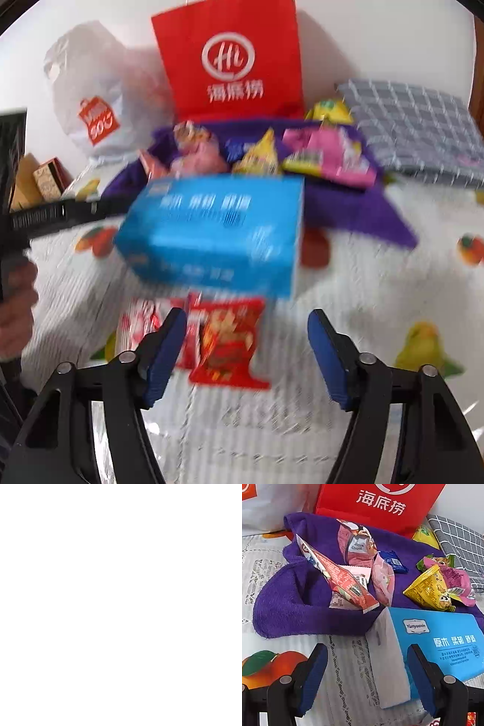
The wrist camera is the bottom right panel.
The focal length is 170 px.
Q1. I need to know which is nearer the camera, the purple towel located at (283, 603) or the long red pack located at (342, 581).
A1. purple towel

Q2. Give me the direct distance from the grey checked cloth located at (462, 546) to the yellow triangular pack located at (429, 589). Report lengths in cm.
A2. 34.6

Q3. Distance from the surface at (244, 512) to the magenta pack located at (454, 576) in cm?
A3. 35.4

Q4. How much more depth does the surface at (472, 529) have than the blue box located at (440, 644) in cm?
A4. 36.4

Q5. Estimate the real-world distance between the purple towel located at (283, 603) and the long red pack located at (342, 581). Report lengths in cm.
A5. 6.7

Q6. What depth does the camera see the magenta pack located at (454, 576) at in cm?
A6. 25.1

